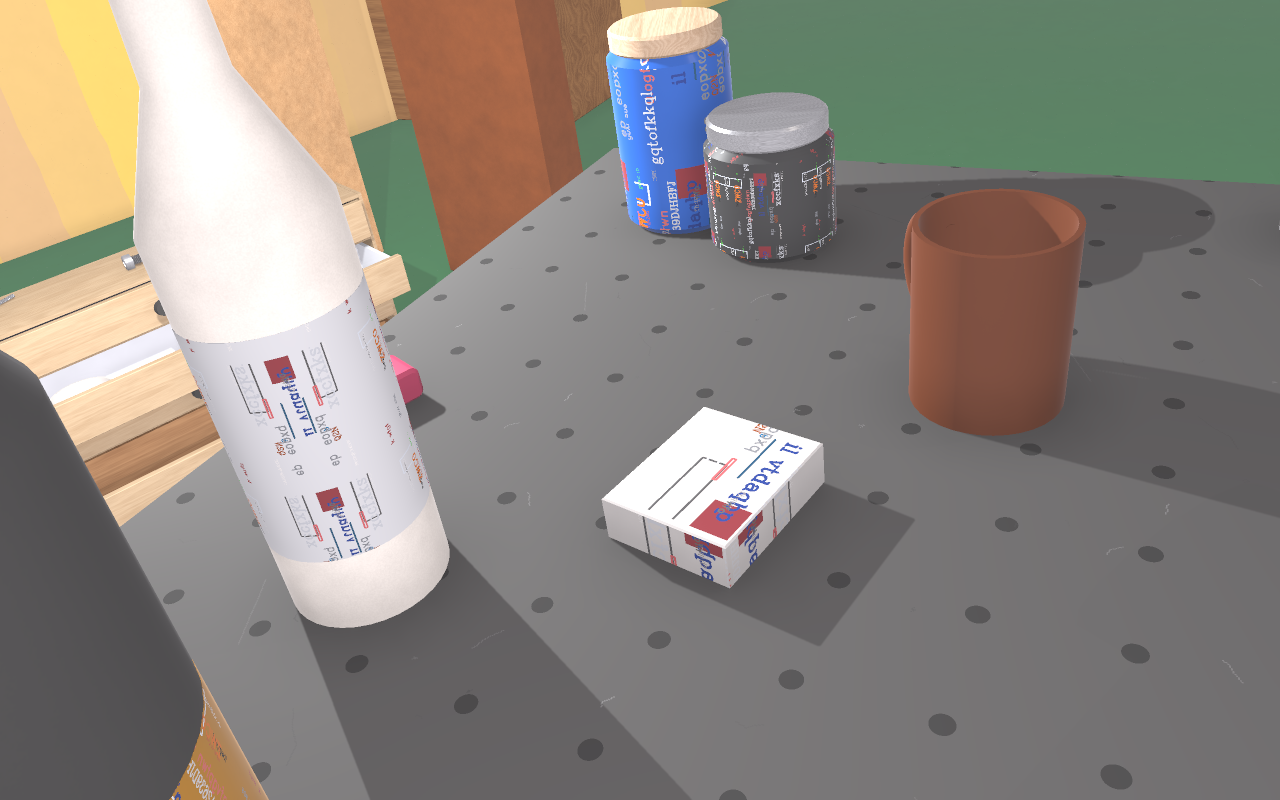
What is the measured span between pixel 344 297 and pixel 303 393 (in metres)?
0.040

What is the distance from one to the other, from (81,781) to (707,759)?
239mm

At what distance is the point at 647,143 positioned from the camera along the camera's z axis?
0.719 m

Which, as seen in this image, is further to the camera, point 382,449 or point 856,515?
point 856,515

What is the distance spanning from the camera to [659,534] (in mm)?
455

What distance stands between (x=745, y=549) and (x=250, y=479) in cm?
21.2

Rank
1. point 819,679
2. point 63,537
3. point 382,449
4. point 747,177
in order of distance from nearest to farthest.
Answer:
point 63,537 → point 819,679 → point 382,449 → point 747,177

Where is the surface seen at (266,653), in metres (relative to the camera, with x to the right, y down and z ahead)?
(-0.166, 0.113, 0.448)

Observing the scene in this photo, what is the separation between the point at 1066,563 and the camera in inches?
16.95

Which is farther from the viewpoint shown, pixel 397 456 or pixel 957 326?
pixel 957 326

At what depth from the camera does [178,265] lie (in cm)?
35.7

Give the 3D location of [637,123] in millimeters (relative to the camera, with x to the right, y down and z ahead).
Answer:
(-2, -196, 715)

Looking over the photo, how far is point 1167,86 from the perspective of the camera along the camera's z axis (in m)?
2.871

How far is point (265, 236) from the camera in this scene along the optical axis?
357mm

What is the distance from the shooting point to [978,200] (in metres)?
0.520

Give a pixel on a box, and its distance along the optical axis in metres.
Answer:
(715, 494), 0.460 metres

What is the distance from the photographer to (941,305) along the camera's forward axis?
0.485m

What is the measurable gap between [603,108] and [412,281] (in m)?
1.239
